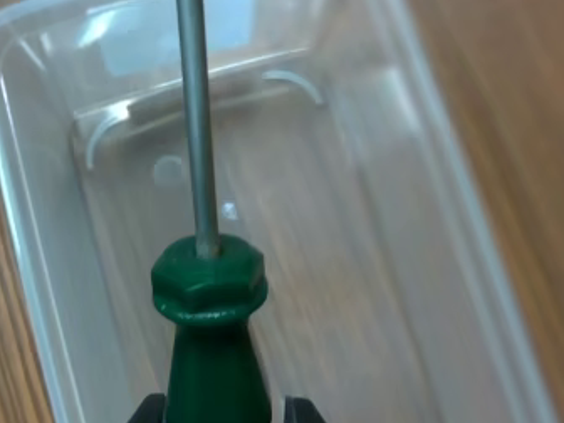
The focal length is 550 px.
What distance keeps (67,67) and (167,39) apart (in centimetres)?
5.5

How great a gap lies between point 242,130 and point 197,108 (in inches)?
9.21

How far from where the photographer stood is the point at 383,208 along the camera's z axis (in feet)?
1.08

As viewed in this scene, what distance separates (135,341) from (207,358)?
238mm

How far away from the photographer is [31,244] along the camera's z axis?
221 millimetres

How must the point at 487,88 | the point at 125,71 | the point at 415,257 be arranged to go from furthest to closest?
the point at 487,88, the point at 415,257, the point at 125,71

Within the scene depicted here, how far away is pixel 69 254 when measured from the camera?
30.5 cm

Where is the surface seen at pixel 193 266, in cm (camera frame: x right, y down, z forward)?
(-1.4, 0.9, 8.4)

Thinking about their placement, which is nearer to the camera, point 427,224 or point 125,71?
point 125,71

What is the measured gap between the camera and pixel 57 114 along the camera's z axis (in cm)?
31.0

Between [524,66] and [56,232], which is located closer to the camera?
[56,232]

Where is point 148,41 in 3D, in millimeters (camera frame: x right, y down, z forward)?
(-71, -91, 286)

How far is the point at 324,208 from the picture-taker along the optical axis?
0.33 metres

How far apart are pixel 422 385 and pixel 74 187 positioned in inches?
9.10

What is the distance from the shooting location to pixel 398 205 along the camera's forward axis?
1.086 feet

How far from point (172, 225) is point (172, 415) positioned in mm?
240

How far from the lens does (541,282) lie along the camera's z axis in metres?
0.33

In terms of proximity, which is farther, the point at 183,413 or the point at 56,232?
the point at 56,232

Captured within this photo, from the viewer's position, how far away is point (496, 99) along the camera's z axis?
349mm

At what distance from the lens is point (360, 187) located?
1.083ft

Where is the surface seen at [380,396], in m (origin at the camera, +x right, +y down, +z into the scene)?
(0.055, 0.105, 0.312)

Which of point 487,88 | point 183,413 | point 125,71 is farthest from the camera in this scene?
point 487,88

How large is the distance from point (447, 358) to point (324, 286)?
0.266ft
